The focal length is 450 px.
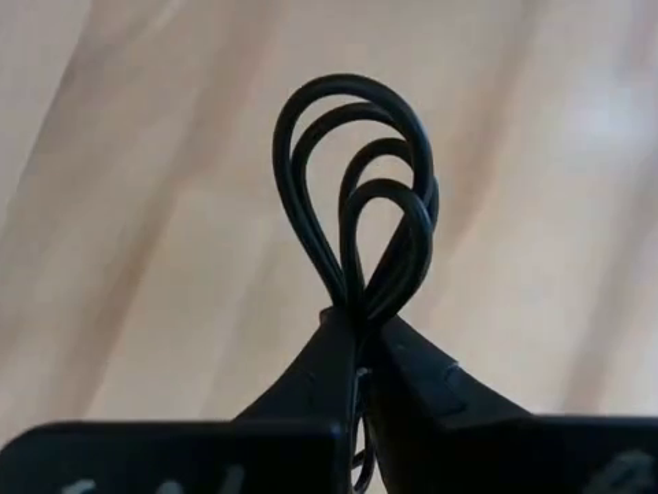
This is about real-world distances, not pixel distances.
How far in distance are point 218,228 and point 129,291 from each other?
0.04 metres

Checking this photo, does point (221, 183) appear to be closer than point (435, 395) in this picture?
No

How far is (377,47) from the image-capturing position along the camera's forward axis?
20.2 centimetres

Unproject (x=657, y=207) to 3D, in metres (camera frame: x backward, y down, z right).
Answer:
(-0.280, -0.024, 0.205)

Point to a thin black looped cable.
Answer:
(358, 192)

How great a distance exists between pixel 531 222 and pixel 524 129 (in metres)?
0.05

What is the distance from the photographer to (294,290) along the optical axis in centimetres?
19.5

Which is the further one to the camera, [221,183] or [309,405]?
[221,183]

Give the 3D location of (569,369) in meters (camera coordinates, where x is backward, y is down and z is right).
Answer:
(-0.262, 0.072, 0.142)

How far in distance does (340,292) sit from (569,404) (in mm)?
231

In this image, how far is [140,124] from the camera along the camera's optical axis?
0.550ft

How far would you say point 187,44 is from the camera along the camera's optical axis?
0.564 ft

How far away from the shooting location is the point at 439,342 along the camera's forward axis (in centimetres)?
22.6

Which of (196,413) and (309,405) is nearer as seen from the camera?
(309,405)

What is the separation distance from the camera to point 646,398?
0.951 ft

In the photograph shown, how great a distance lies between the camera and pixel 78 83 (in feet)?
0.52

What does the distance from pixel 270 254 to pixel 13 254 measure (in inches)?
3.73

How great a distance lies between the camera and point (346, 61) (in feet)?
0.65
